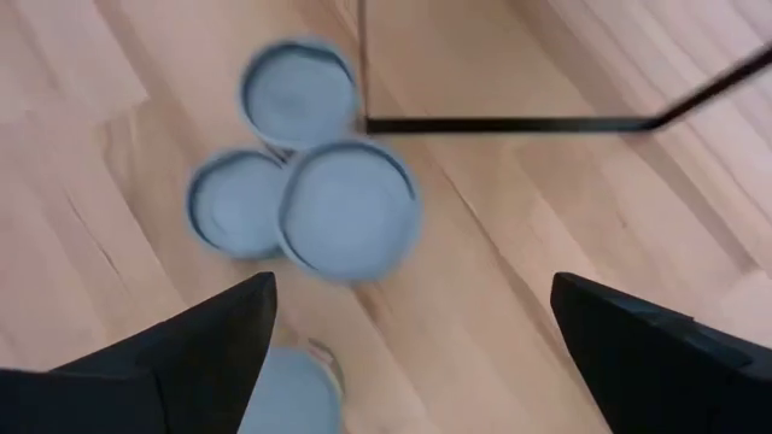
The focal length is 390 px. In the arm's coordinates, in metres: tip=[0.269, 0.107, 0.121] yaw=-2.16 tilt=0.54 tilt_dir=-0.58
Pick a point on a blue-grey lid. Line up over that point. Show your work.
Blue-grey lid: pixel (298, 97)
Going straight down, the gripper lands at: (401, 290)
Error right in the picture ≈ -0.057 m
Error up in the picture ≈ 0.104 m
Picture right, in the arm's axes = (cos(yaw), sin(yaw)) = (cos(-2.16), sin(-2.16)) = (-0.556, -0.831)
Picture up, in the arm's axes = (-sin(yaw), cos(yaw)) = (0.831, -0.556)
Move = error right × picture right + error up × picture up = -0.057 × (-0.556, -0.831) + 0.104 × (0.831, -0.556) = (0.118, -0.010) m
New position = tip + move = (0.269, 0.107) + (0.118, -0.010) = (0.387, 0.097) m
Length of the move = √(0.118² + (-0.010)²) = 0.118 m
Lined up already (within 0.02 m)? 0.118 ≥ 0.02, so no
